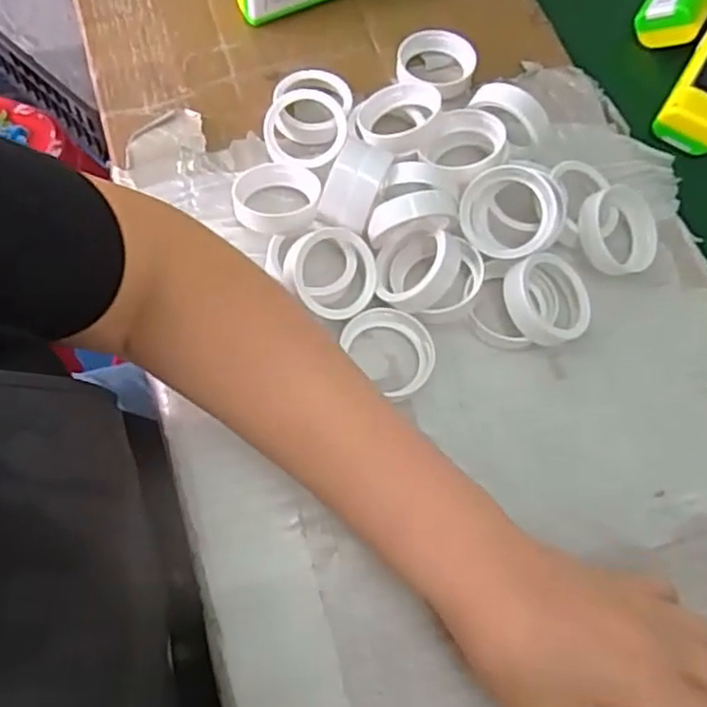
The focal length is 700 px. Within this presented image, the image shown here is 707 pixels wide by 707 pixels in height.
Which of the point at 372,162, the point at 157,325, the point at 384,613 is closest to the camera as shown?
the point at 157,325

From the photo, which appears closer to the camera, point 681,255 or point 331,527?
point 331,527

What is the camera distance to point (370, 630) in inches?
13.69

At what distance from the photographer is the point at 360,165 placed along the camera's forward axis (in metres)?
0.398

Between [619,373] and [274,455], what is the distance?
210mm

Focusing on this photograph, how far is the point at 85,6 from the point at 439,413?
0.371 meters

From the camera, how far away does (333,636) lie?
0.346 meters

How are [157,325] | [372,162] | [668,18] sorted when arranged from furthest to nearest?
[668,18]
[372,162]
[157,325]

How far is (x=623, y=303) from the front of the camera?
0.427 meters

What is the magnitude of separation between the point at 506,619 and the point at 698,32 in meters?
0.411

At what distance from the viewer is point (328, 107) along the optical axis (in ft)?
1.458

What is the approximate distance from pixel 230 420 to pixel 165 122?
0.235 m

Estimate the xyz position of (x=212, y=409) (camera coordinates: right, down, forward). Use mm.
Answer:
(-66, 25, 319)

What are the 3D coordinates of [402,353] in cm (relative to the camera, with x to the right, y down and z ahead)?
(2.6, 0.0, 40.7)

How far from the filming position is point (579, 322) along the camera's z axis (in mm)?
402

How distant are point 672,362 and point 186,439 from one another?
0.905ft

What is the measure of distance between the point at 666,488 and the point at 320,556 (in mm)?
185

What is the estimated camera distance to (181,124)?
0.449 metres

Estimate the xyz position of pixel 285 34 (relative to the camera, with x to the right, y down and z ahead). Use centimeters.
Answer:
(-5.1, -23.1, 49.5)

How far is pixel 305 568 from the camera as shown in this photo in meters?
0.359

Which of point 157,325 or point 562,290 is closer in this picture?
point 157,325

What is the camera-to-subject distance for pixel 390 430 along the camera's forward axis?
0.321 m

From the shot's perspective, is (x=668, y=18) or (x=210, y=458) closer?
(x=210, y=458)
